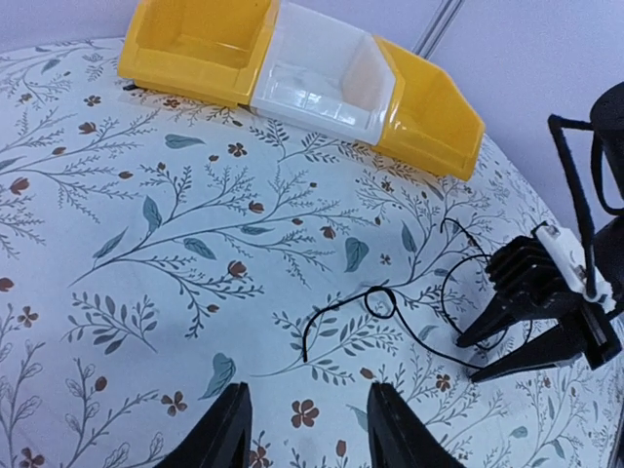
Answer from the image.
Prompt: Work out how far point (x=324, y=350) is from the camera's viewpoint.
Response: 18.8 cm

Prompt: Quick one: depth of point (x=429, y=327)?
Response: 22.7 cm

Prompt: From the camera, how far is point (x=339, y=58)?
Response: 38.5 cm

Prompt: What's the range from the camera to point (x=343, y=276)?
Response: 22.6 cm

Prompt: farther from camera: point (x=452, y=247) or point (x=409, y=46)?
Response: Point (x=409, y=46)

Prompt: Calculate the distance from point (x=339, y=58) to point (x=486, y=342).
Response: 36.1 cm

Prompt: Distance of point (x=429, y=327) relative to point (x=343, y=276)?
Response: 7.6 cm

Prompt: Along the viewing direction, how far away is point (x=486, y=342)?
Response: 23.8 cm

